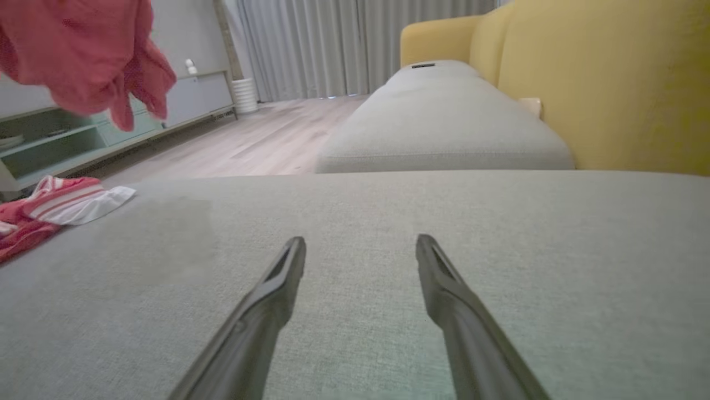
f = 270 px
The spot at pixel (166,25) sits 2.52 metres from the camera.
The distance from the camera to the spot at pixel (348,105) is 3.05 metres.
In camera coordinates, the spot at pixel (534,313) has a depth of 0.17 metres.
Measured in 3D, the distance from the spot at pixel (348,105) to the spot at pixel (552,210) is 3.09 metres.
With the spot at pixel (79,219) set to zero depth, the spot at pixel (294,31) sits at 3.08 metres.
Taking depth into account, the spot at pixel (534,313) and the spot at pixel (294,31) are 4.22 metres apart.
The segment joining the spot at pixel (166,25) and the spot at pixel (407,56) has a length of 2.32 metres.
